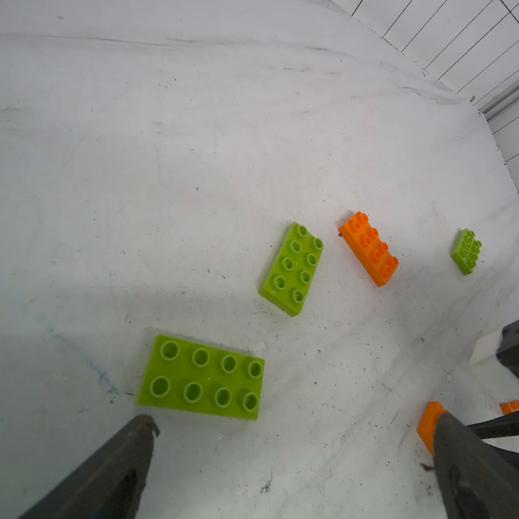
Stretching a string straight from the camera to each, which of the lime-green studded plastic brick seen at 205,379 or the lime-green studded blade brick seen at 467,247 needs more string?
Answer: The lime-green studded blade brick
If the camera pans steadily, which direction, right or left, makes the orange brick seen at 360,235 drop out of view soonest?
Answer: Left
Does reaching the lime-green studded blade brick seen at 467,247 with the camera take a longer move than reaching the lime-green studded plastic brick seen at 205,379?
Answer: Yes
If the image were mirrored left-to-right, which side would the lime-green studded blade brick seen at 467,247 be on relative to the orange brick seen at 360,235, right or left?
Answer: Left
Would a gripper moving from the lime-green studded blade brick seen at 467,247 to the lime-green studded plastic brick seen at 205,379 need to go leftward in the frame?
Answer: Yes
